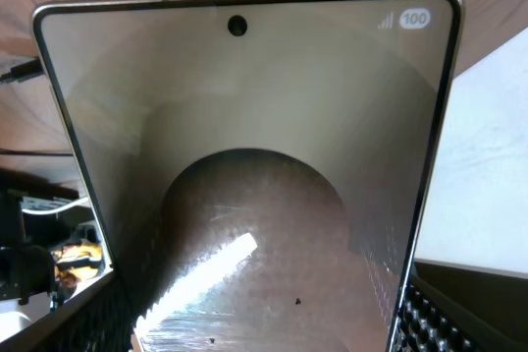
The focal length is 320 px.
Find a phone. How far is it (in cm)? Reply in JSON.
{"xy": [252, 107], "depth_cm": 6.9}
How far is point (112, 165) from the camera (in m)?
0.08
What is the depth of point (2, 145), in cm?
36.1
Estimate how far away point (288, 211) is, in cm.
8.0
